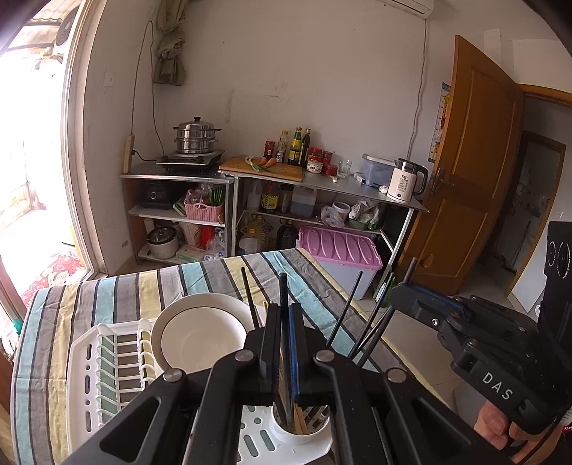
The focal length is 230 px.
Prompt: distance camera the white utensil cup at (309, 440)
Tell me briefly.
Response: Somewhere near 19 centimetres.

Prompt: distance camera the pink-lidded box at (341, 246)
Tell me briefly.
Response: Somewhere near 145 centimetres.

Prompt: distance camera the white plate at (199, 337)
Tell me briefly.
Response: Somewhere near 28 centimetres.

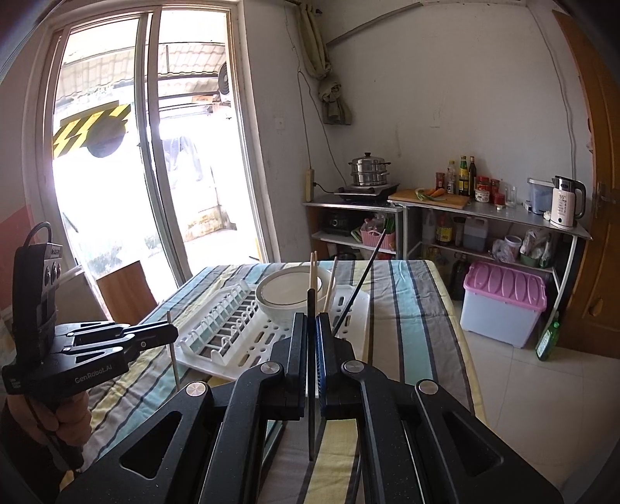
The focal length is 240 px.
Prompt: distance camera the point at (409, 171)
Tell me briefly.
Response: Somewhere near 153 centimetres.

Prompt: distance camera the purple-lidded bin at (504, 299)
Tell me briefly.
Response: Somewhere near 90 centimetres.

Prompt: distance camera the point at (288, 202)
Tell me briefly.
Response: Somewhere near 162 centimetres.

